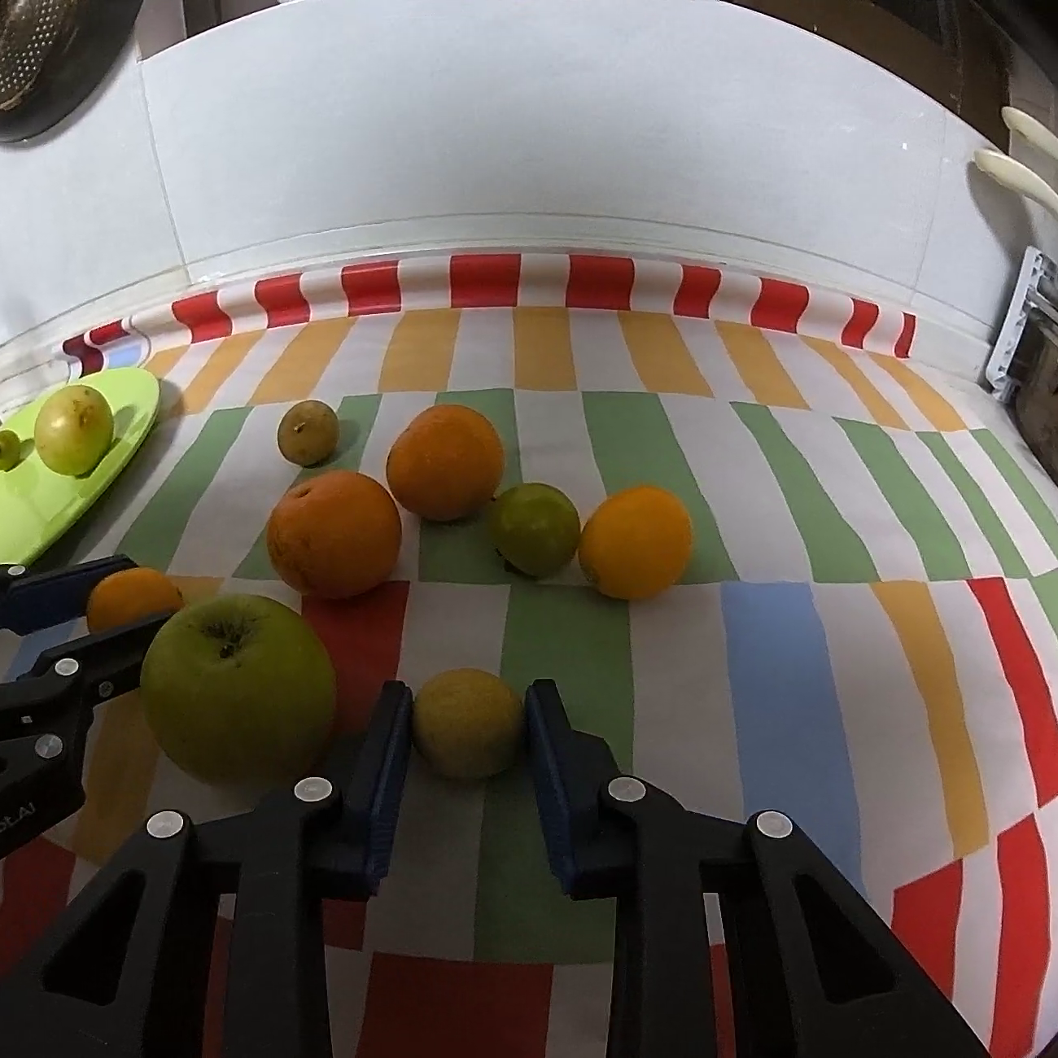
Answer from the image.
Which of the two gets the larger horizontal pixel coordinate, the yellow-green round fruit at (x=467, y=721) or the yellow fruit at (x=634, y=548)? The yellow fruit.
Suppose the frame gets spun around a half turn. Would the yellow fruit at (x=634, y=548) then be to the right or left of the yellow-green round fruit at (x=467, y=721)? Left.
